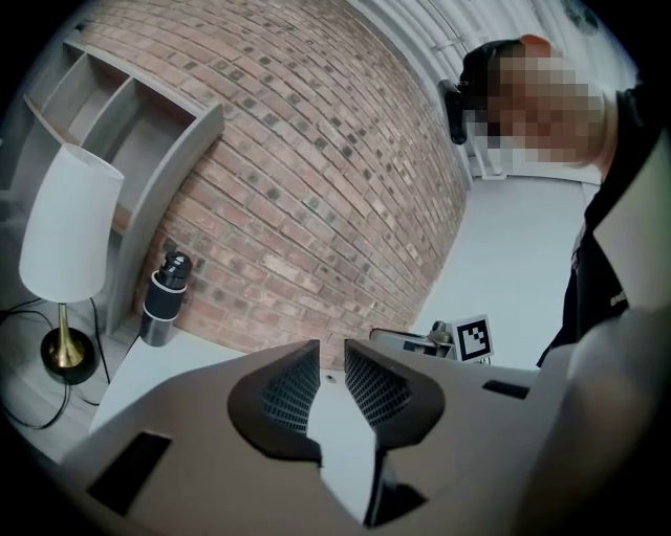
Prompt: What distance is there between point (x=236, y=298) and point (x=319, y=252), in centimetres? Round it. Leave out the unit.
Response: 31

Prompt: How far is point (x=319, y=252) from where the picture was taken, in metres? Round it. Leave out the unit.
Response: 0.55

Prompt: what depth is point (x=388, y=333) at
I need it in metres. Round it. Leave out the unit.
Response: 0.24

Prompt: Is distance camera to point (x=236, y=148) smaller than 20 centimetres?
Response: Nope.

